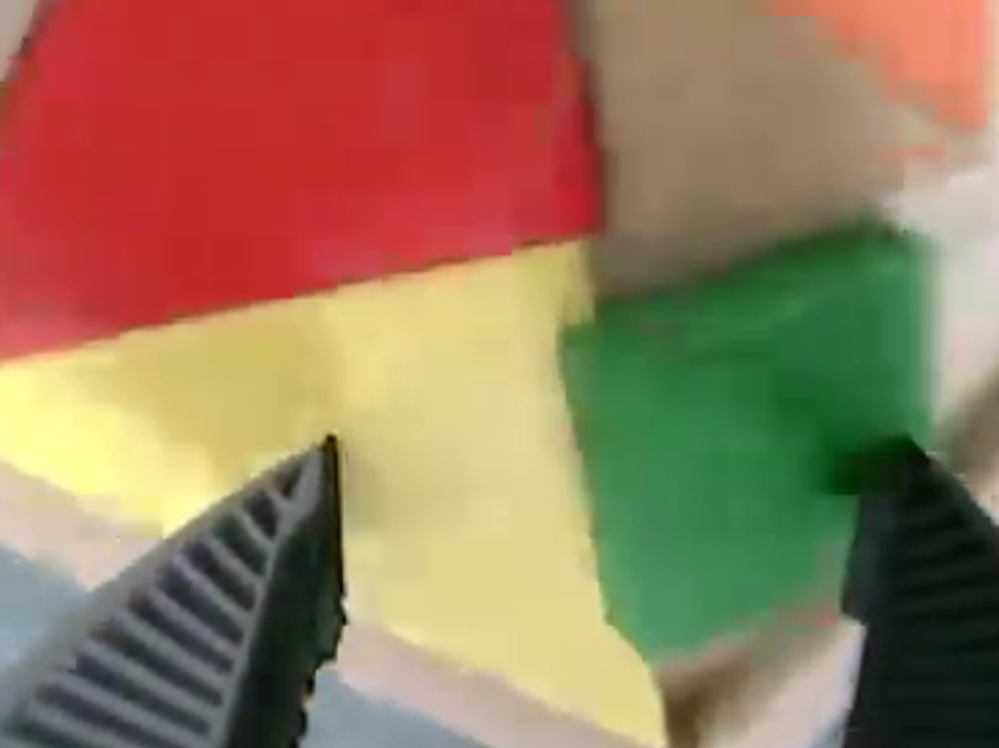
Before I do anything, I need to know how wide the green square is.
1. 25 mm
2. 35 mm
2.
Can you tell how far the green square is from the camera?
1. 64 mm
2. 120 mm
2.
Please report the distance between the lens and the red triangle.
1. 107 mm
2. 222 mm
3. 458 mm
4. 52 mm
1.
